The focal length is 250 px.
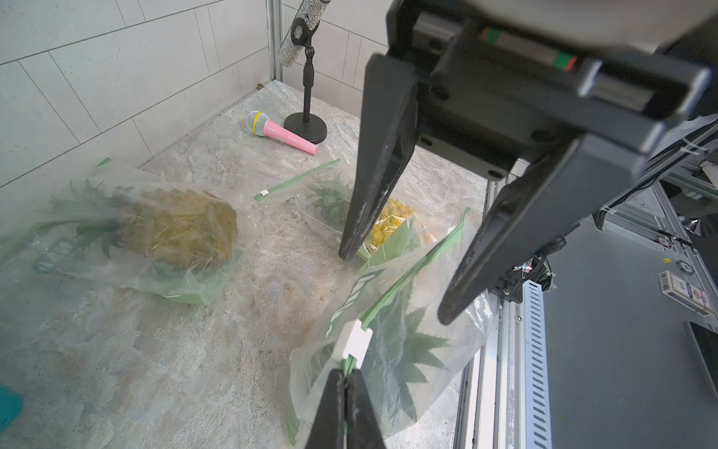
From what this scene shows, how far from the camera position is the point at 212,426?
0.31 meters

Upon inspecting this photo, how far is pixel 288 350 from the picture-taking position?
37.1cm

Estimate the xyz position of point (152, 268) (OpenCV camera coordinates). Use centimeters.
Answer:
(-30.7, 4.8, 39.1)

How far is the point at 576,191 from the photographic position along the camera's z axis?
0.268 feet

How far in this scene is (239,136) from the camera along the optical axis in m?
0.60

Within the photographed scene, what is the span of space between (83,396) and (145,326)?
87 mm

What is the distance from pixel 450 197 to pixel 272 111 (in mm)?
520

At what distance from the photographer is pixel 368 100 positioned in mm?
109

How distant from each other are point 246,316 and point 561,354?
0.56 meters

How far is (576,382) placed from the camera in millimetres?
431

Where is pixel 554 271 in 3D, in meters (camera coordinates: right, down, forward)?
(0.460, 0.075, 0.557)

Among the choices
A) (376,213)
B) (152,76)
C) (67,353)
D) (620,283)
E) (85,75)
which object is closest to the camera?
(376,213)

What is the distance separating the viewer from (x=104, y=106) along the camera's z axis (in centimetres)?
42.5

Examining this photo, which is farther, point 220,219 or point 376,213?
point 220,219

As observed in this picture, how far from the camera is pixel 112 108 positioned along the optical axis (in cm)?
43.6

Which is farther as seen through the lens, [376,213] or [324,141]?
[324,141]

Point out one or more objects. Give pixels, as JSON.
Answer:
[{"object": "clear plastic zip-top bag", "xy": [426, 342]}]

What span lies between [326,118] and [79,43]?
1.574 ft
